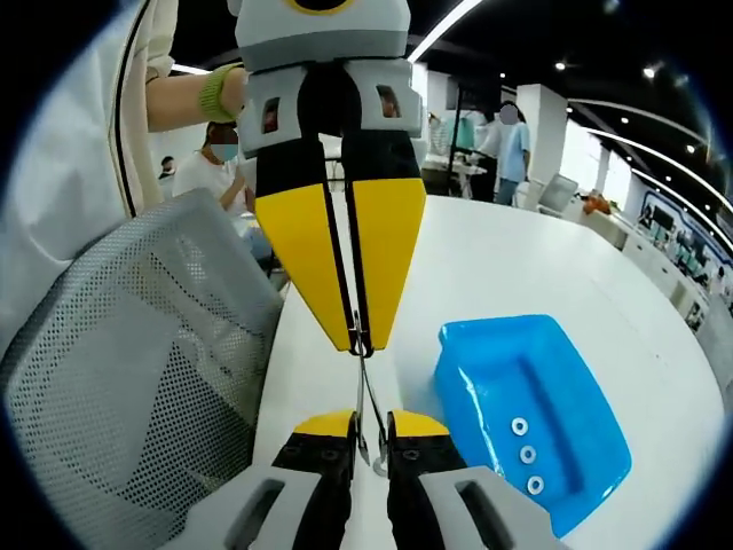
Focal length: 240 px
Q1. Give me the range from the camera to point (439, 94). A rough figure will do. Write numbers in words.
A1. One hundred thirteen inches

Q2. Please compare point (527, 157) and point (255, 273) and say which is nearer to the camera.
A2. Point (255, 273)

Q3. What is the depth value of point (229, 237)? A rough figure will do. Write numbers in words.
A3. Eight inches

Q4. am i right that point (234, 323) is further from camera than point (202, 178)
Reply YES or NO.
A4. NO

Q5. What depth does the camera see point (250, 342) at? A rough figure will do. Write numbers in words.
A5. Eight inches

